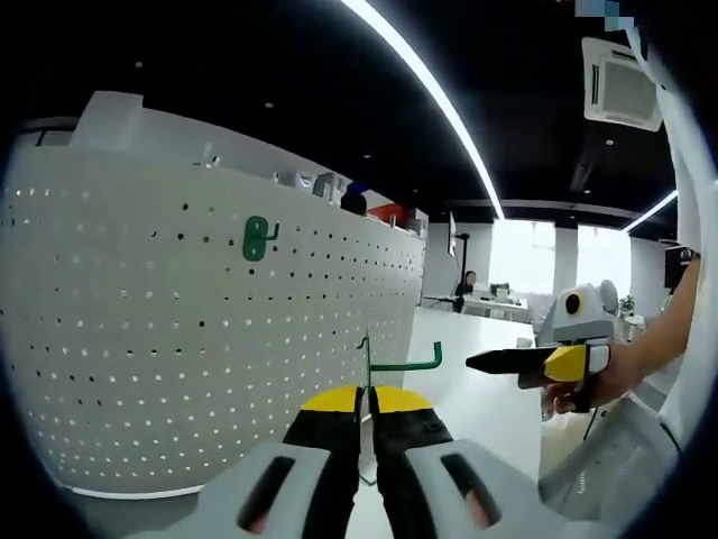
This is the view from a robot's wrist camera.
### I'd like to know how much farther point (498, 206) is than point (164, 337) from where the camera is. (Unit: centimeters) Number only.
393.8

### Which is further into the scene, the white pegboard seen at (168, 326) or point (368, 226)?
point (368, 226)

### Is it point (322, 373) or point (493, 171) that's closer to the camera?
point (322, 373)

